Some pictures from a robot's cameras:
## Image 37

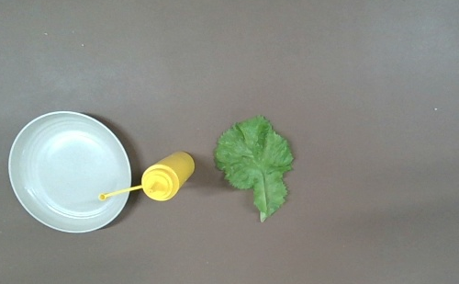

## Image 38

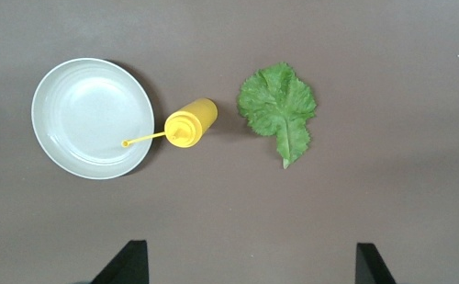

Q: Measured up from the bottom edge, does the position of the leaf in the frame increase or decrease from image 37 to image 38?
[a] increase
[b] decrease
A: a
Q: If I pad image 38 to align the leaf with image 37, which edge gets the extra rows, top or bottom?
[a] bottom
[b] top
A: b
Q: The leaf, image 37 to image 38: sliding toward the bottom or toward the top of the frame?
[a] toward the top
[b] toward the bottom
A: a
